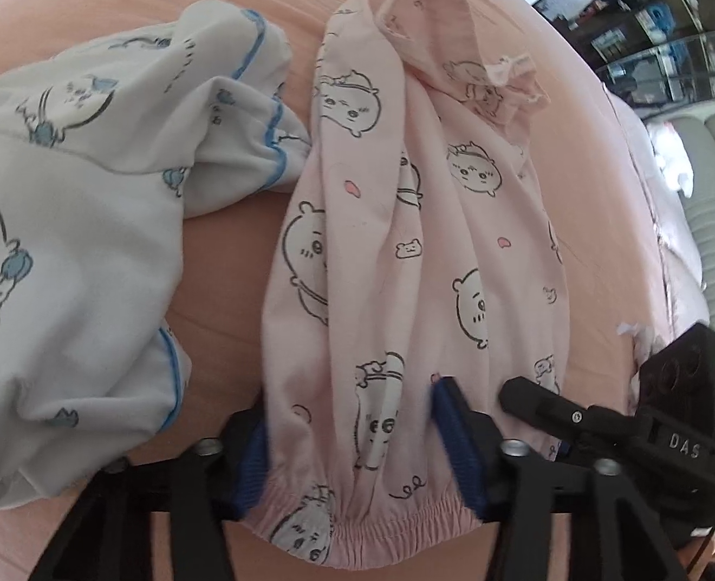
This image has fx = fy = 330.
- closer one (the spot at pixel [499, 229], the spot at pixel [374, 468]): the spot at pixel [374, 468]
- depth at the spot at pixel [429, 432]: 13 centimetres
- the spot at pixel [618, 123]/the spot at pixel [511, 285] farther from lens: the spot at pixel [618, 123]
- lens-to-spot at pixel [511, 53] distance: 36 centimetres
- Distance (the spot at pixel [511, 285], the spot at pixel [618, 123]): 107 centimetres
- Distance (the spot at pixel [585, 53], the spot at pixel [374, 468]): 228 centimetres
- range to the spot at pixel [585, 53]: 123 centimetres
